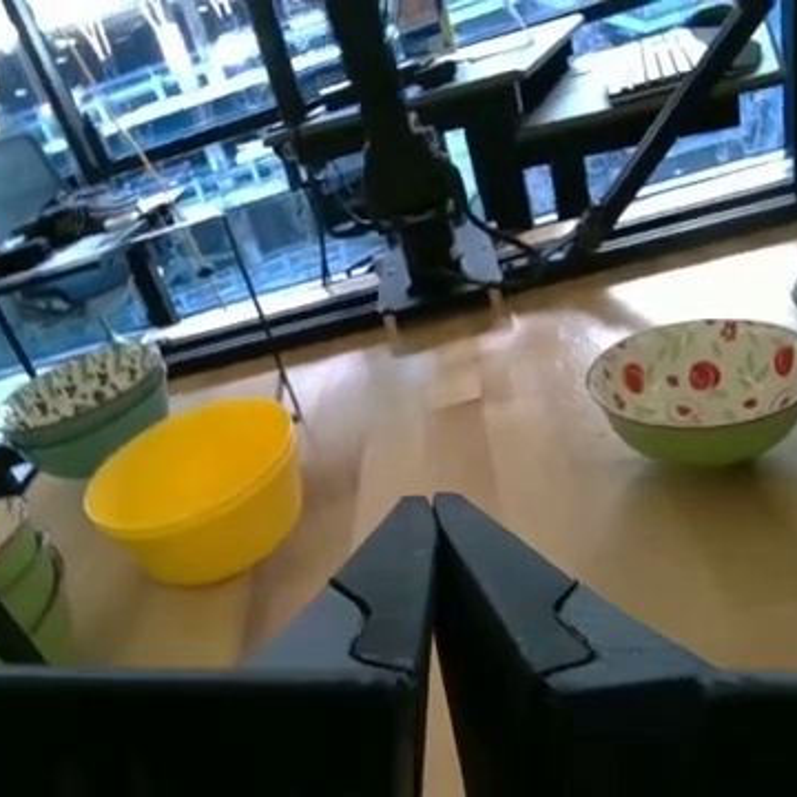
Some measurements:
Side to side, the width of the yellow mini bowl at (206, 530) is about 0.10 meters.
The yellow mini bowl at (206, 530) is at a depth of 0.35 meters.
